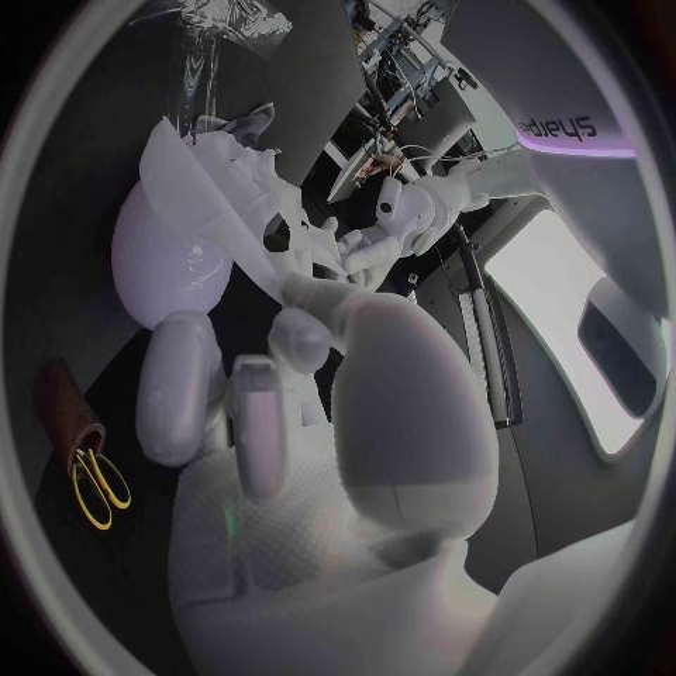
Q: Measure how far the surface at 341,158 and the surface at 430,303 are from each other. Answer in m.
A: 2.007 m
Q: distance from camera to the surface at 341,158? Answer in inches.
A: 50.9 in
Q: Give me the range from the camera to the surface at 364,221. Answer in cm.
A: 258.2 cm
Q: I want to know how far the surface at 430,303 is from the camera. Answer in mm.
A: 2550 mm
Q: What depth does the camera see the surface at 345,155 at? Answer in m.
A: 1.327 m
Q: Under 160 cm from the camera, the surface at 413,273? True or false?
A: false
